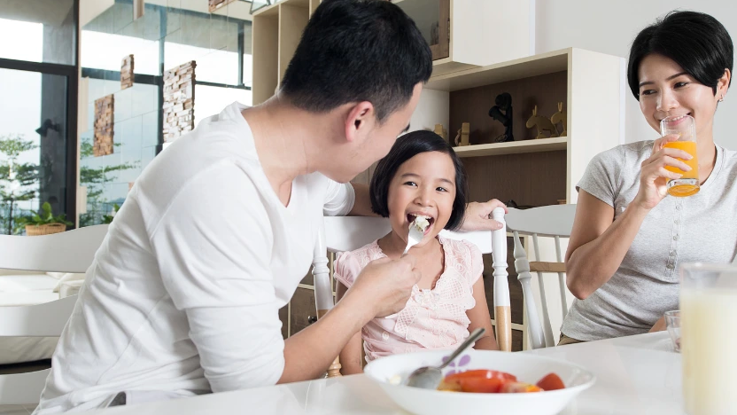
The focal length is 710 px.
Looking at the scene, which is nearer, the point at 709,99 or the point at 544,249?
the point at 709,99

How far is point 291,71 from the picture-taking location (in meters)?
1.00

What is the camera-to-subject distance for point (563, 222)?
5.55 ft

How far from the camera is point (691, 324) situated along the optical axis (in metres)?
0.56

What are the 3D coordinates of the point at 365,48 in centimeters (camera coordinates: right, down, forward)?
(0, -21, 95)

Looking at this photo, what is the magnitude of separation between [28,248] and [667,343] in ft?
3.12

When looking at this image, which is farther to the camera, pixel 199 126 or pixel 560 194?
pixel 560 194

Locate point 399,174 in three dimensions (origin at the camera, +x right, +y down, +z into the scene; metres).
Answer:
(0.07, -0.07, 1.51)

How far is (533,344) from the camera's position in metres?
1.45

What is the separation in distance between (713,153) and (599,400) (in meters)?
1.11

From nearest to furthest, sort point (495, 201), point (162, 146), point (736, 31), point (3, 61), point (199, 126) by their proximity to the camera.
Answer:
point (199, 126), point (495, 201), point (736, 31), point (162, 146), point (3, 61)

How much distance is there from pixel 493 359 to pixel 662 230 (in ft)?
3.11

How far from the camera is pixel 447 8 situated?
2.89m

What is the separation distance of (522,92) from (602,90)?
0.46 meters

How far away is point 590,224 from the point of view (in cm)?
163

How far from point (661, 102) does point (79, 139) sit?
698 cm

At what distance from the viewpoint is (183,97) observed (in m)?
5.33

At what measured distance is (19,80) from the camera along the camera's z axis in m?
7.41

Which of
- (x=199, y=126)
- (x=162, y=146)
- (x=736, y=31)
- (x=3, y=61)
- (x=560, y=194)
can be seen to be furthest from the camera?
(x=3, y=61)

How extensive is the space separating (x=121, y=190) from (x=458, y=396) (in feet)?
20.3

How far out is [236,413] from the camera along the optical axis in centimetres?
65

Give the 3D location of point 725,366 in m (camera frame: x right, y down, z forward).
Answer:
(0.27, 0.12, 0.54)

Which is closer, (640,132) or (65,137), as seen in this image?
(640,132)
